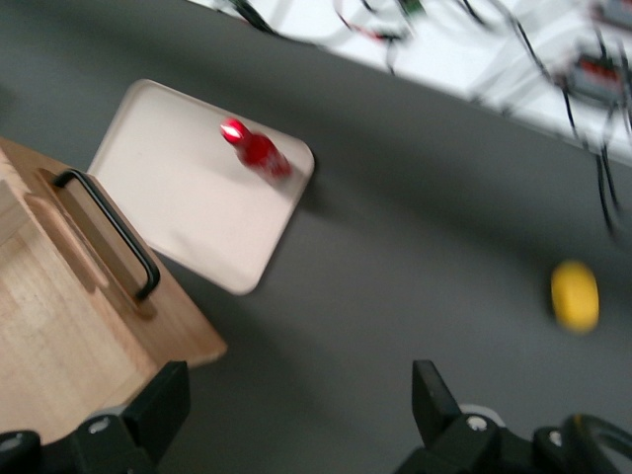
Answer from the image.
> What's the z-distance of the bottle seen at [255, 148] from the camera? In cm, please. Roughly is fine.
50
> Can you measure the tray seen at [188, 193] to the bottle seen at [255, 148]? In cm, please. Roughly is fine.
22
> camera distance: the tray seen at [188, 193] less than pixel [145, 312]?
No.
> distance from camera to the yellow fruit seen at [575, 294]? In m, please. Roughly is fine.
0.51
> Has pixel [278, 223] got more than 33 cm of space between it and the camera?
Yes.
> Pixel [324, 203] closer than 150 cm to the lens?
Yes.
